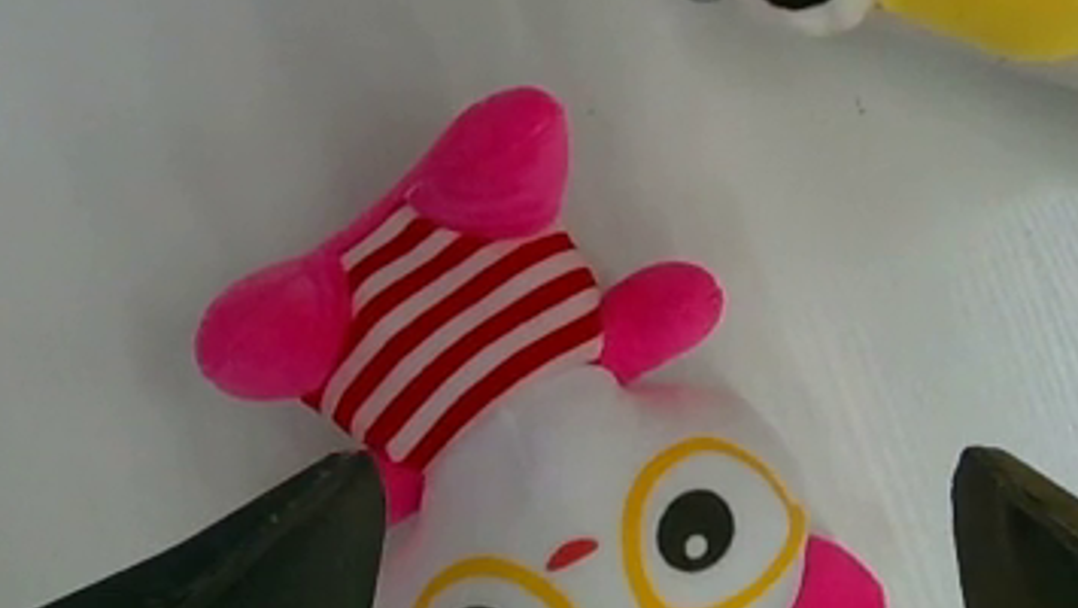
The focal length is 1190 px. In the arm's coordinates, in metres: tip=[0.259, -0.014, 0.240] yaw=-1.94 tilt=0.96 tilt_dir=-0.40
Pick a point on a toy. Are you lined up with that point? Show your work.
Toy: at (602, 557)
Going straight down, the gripper lands at: (649, 457)
Error right in the picture ≈ -0.011 m
Error up in the picture ≈ -0.024 m
Picture right, in the arm's axes = (cos(yaw), sin(yaw)) = (cos(-1.94), sin(-1.94)) = (-0.361, -0.933)
Picture up, in the arm's axes = (-sin(yaw), cos(yaw)) = (0.933, -0.361)
Move = error right × picture right + error up × picture up = -0.011 × (-0.361, -0.933) + (-0.024) × (0.933, -0.361) = (-0.018, 0.019) m
Goal = tip + move = (0.259, -0.014) + (-0.018, 0.019) = (0.241, 0.005) m
Distance to move = √((-0.018)² + 0.019²) = 0.026 m
Lined up (within 0.02 m)? 0.026 ≥ 0.02, so no
